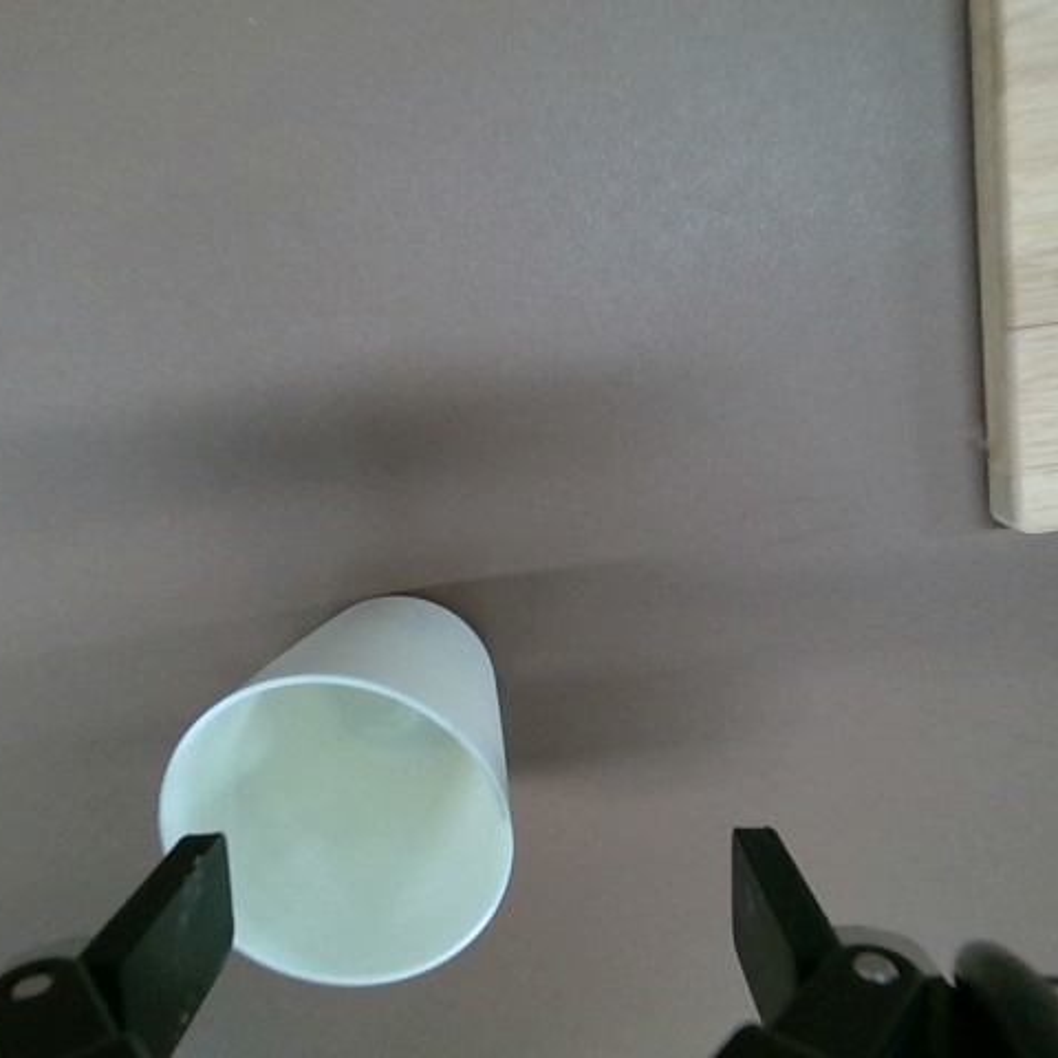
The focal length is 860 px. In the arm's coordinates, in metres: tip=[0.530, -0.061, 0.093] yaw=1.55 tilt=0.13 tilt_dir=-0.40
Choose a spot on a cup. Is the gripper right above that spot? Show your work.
Cup: at (314, 783)
Spot straight below the gripper: (490, 785)
Gap right in the picture ≈ -0.051 m
Gap up in the picture ≈ -0.020 m
Picture right, in the arm's axes = (cos(yaw), sin(yaw)) = (cos(1.55), sin(1.55)) = (0.021, 1.000)
Picture up, in the arm's axes = (-sin(yaw), cos(yaw)) = (-1.000, 0.021)
Move = gap right × picture right + gap up × picture up = -0.051 × (0.021, 1.000) + (-0.020) × (-1.000, 0.021) = (0.019, -0.051) m
Goal = tip + move = (0.530, -0.061) + (0.019, -0.051) = (0.549, -0.112) m
Length of the move = √(0.019² + (-0.051)²) = 0.054 m
Lined up (within 0.02 m)? 0.054 ≥ 0.02, so no
